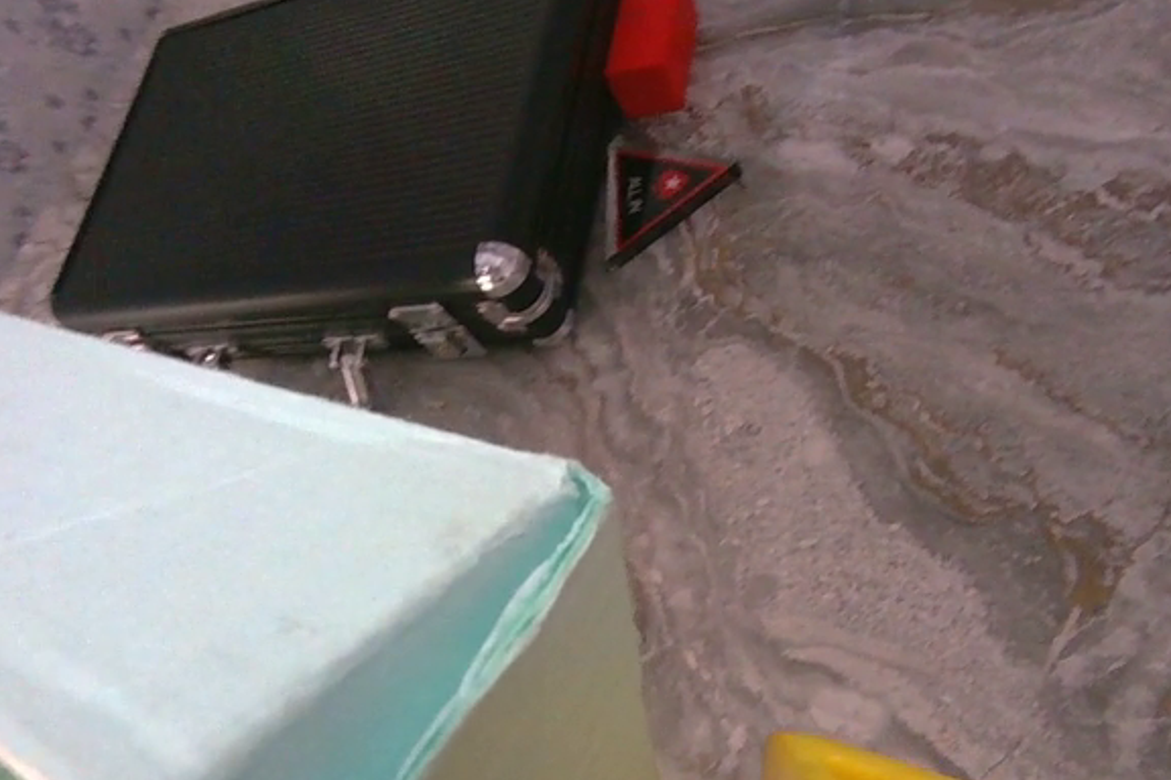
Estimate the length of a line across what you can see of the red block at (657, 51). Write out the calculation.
True size ≈ 3.8 cm
Edges: (612, 45), (690, 57)
Apparent size = √((690 - 612)² + (57 - 45)²) = 79 px
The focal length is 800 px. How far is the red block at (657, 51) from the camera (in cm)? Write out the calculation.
Distance = focal length × true size / apparent size = 800 × 3.8 / 79 = 38.5 cm
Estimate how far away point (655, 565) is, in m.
0.30
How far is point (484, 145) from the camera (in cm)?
32.4
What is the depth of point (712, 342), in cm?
32.6
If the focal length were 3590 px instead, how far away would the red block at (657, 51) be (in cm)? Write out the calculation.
Distance = focal length × true size / apparent size = 3590 × 3.8 / 79 = 172.7 cm
